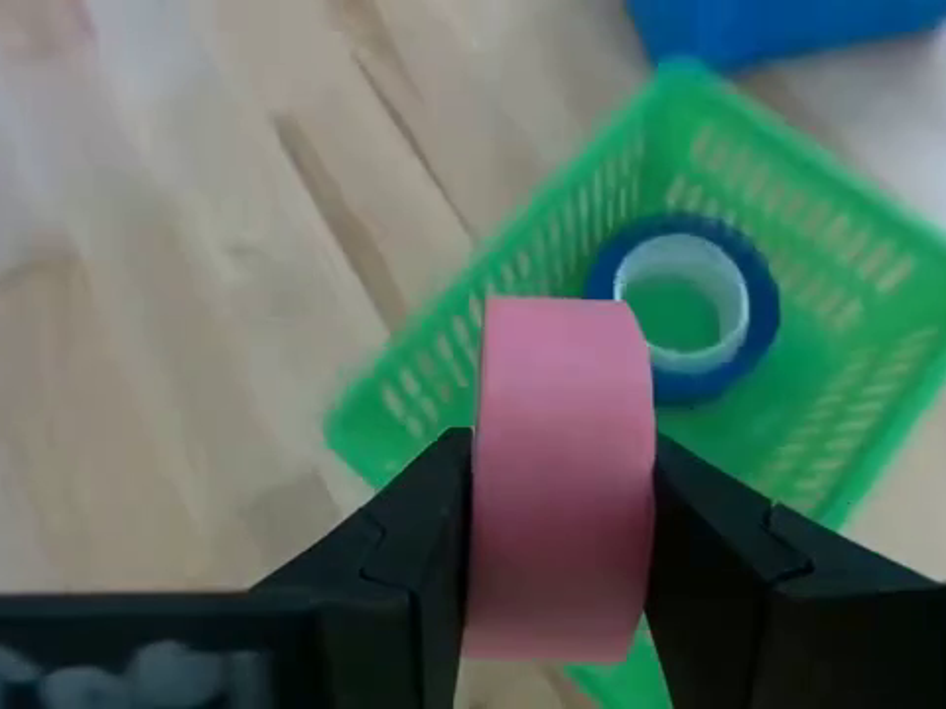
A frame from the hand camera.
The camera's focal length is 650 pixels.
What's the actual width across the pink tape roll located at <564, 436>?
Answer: Something like 2.4 centimeters.
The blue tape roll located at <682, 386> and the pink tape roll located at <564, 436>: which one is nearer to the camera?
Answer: I'd say the pink tape roll.
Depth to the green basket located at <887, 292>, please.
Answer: The green basket located at <887, 292> sits about 19.3 centimeters away.
